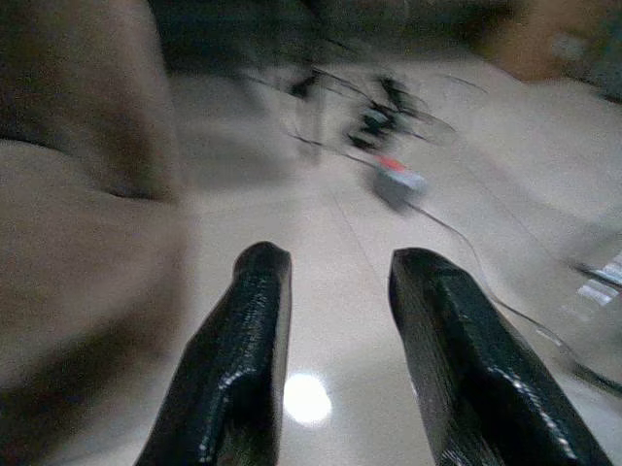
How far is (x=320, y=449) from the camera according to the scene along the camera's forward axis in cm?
72.8

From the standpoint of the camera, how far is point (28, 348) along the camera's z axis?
1.518 ft

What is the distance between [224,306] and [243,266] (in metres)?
0.01

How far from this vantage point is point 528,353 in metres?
0.06

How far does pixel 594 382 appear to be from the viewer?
33.07 inches

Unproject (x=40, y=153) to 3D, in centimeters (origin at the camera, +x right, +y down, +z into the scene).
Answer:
(-51.1, -14.6, 72.8)

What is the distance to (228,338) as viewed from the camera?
0.06m

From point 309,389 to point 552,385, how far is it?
79.7 cm

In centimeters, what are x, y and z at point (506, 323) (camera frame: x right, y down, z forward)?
(3.3, 1.6, 6.6)

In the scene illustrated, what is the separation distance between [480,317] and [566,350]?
102.1 cm

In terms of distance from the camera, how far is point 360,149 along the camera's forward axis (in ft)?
4.45

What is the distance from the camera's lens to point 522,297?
0.98m

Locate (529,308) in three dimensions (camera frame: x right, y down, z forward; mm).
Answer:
(532, 188, 960)

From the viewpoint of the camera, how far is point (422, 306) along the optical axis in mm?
74

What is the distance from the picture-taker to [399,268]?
9.3 cm

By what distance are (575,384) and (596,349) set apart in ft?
0.50
